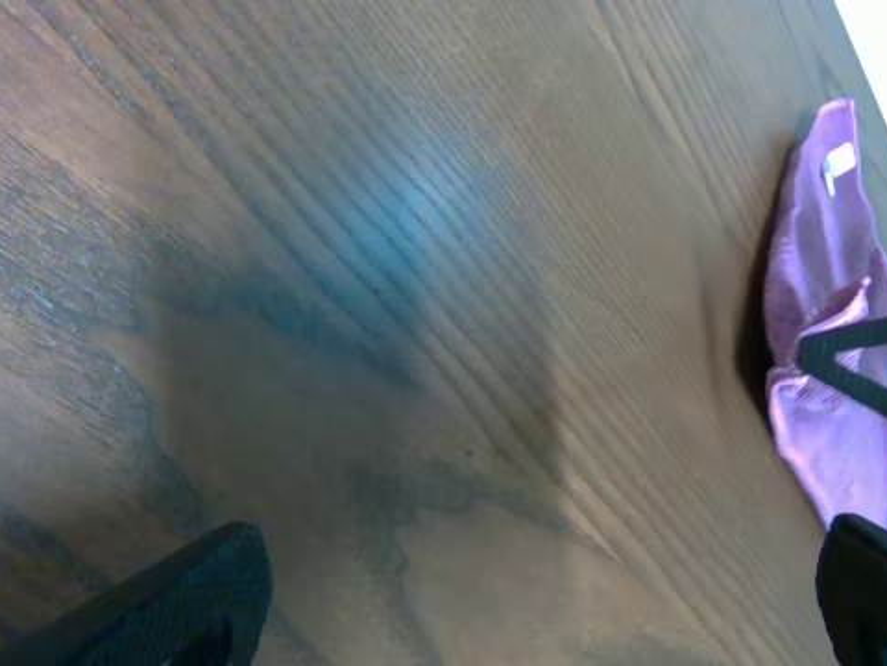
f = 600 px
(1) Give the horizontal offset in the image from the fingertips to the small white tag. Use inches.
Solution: Right: 8.4 inches.
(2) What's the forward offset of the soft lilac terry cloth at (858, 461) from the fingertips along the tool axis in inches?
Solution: 9.4 inches.
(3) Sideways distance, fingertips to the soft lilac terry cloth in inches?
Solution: Right: 8.2 inches.
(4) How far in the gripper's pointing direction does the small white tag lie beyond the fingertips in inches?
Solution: 14.0 inches.
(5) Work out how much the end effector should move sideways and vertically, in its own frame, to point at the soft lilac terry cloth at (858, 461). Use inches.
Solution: Right: 8.2 inches, then down: 6.7 inches.
